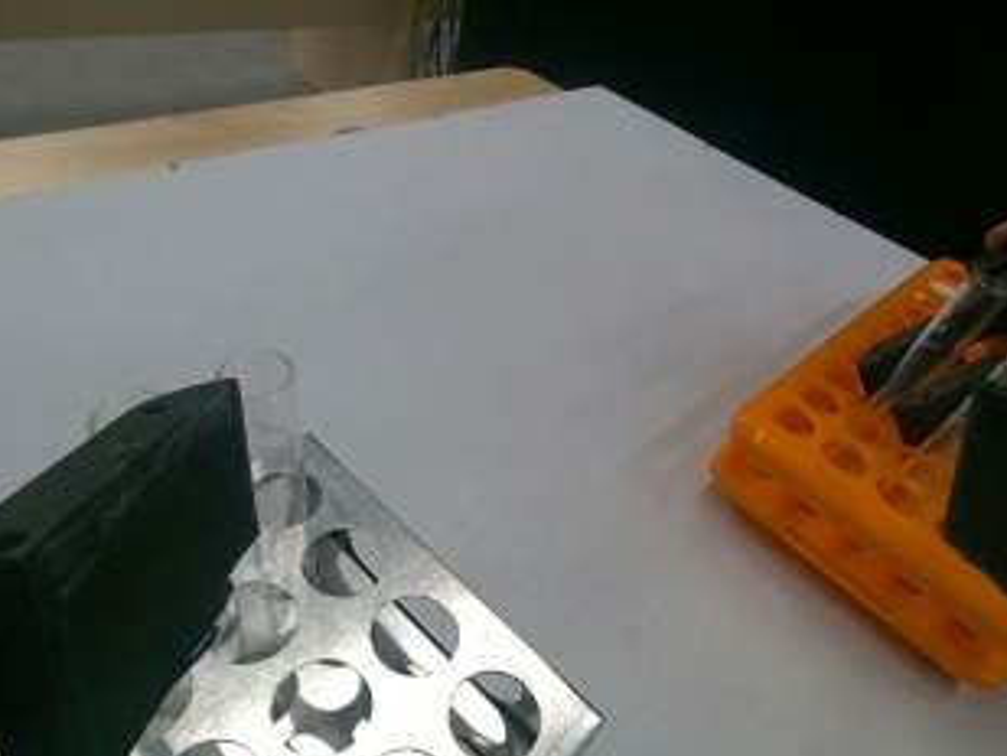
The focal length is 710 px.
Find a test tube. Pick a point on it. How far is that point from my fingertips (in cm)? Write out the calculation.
Where the fingertips would meet: pixel (588, 431), depth: about 11.2 cm
Test tube: pixel (982, 294), depth: about 25.7 cm
Ahead = object depth - fingertip depth = 25.7 - 11.2 = 14.5 cm
Right of the fingertips: about 15.8 cm
Down from the fingertips: about -4.1 cm
Distance = sqrt(ahead^2 + right^2 + down^2) = sqrt(14.5^2 + 15.8^2 + (-4.1)^2) = 21.8 cm
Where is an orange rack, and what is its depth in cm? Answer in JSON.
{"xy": [809, 464], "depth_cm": 25.0}
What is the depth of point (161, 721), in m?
0.126
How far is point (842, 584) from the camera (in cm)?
25.8
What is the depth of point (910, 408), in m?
0.248
